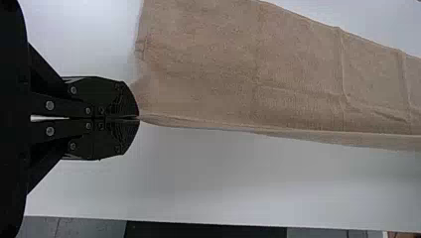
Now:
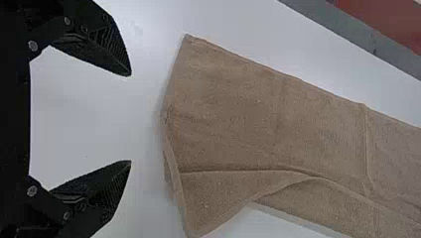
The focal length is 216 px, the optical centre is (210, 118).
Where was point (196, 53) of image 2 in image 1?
out of view
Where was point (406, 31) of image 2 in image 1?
out of view
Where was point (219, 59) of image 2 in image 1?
out of view
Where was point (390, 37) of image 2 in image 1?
out of view
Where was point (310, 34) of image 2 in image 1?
out of view
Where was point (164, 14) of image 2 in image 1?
out of view
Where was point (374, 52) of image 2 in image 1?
out of view
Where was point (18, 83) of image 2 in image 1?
on the gripper
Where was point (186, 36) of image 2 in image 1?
out of view
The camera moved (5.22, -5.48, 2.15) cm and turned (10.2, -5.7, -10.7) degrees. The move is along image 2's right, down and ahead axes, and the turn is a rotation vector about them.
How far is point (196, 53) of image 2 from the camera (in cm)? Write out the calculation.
Match in image 1: out of view, so can't triangulate
Depth ≈ 37.4 cm
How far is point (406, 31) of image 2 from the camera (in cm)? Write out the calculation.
Match in image 1: out of view, so can't triangulate
Depth ≈ 218.2 cm
